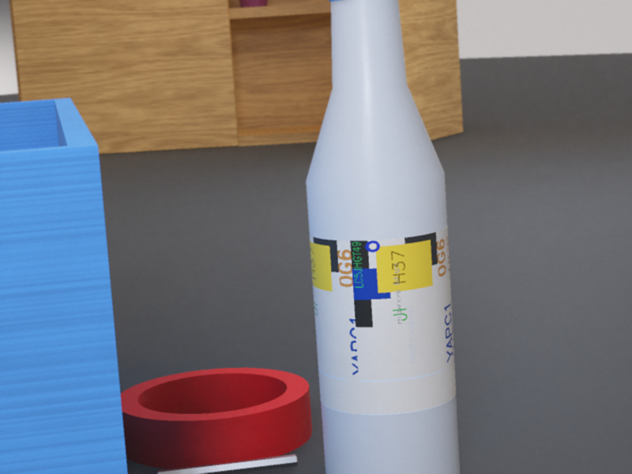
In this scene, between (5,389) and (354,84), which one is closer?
(5,389)

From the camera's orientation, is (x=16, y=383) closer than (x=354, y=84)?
Yes

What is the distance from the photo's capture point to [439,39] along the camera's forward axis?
7.535ft

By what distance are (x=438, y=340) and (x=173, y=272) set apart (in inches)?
24.85

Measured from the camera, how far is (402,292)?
1.885 feet

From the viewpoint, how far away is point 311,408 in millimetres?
744

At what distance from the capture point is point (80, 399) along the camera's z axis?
46.7cm

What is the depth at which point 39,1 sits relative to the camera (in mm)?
2404

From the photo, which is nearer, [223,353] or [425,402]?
[425,402]

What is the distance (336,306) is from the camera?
583 mm

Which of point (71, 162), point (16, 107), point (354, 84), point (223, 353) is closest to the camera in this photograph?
point (71, 162)

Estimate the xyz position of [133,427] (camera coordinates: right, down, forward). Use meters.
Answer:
(-0.088, 0.092, 0.666)

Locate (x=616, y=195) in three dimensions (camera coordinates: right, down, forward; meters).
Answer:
(0.326, -0.045, 1.491)

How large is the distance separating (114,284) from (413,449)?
613 mm

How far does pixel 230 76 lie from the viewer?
2.399m

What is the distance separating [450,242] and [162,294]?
0.970 feet

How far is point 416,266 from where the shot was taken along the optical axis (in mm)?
576

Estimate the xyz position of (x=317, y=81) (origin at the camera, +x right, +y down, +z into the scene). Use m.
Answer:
(0.004, -0.289, 2.563)

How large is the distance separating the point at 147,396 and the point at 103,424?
0.244m

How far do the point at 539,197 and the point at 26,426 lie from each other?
111.5 centimetres

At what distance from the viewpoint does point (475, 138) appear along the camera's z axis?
7.466 feet

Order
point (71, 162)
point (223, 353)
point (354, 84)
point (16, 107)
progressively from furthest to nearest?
1. point (223, 353)
2. point (16, 107)
3. point (354, 84)
4. point (71, 162)

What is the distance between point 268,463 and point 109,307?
0.204m
